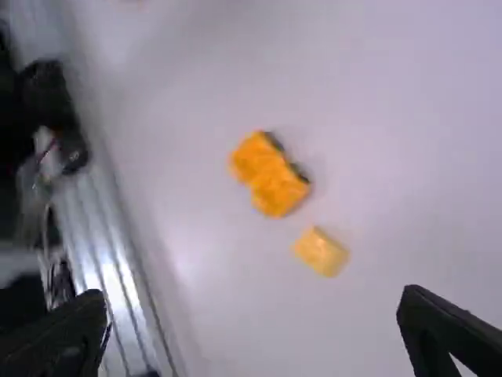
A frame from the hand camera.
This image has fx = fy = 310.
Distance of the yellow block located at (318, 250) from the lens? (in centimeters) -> 32.6 centimeters
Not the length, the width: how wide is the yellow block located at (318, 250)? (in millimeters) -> 36 millimeters
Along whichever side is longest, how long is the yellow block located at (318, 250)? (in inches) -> 2.1 inches
